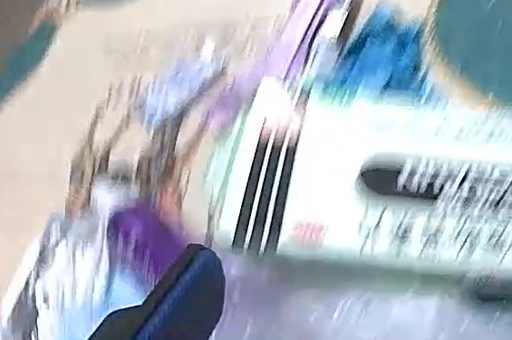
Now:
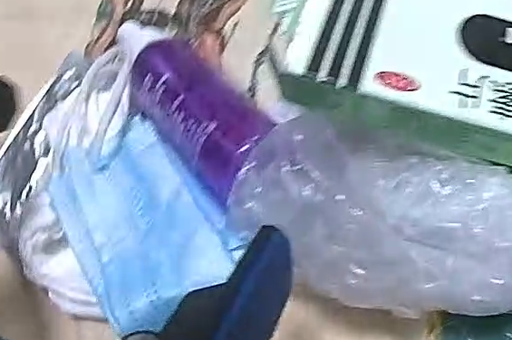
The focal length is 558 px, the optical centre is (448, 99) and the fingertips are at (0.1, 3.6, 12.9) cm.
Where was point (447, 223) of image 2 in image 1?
[371, 337]
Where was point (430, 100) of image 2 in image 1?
[339, 240]
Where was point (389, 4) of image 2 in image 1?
[295, 165]
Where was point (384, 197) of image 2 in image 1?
[316, 322]
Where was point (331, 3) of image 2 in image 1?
[248, 172]
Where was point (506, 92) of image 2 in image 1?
[403, 221]
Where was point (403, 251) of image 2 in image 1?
out of view
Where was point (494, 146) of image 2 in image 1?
[399, 268]
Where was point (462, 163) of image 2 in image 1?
[378, 284]
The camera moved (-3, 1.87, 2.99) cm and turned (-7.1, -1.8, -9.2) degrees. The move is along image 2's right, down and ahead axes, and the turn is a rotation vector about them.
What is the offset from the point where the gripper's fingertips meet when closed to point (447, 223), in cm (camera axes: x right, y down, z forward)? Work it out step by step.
In image 1: (371, 337)
Lens distortion: too large to triangulate
Estimated depth ≈ 14.3 cm
Right of the camera = (x - centre x) * depth / focal length = (447 - 448) * 14.3 / 558 = 0.0 cm
Down from the camera = (y - centre y) * depth / focal length = (223 - 99) * 14.3 / 558 = 3.2 cm
From the fingertips = (right, down, depth) - fingertips = (0.0, 3.2, 14.3) - (0.1, 3.6, 12.9) = (-0.1, -0.4, 1.4) cm
Between the fingers? maybe
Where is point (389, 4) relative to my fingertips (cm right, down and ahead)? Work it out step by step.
In image 1: (295, 165)
Lens distortion: small
Without the rotation = (295, 165) rotated by (7.1, 1.8, 9.2) degrees = (311, 72)
Parallax in x = 311 - 389 = -78 px
Pixels from centre = 311 - 448 = -137 px
Depth = (focal length * move right - pixels from centre * move ahead) / parallax = (558 * (-3) - (-137) * 2.99) / (-78) = (-1674 - (-409.63)) / (-78) = -1264.37 / (-78) = 16.2 cm
Right of the camera = (x - centre x) * depth / focal length = (389 - 448) * 16.2 / 558 = -1.7 cm
Down from the camera = (y - centre y) * depth / focal length = (4 - 99) * 16.2 / 558 = -2.8 cm
From the fingertips = (right, down, depth) - fingertips = (-1.7, -2.8, 16.2) - (0.1, 3.6, 12.9) = (-1.8, -6.4, 3.3) cm
Between the fingers? no
